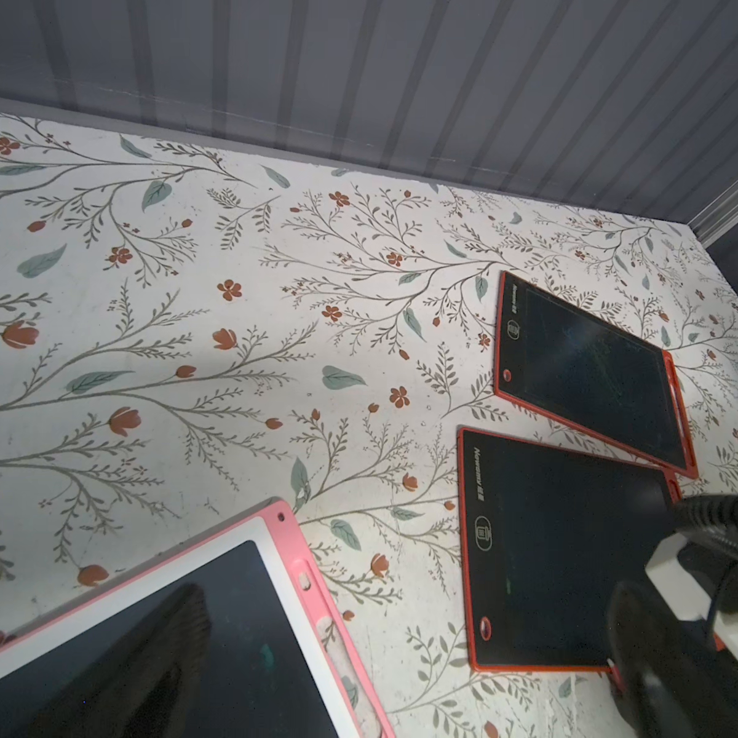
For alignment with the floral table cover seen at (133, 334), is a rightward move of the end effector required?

no

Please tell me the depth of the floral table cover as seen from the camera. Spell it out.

two hundred fifty-six millimetres

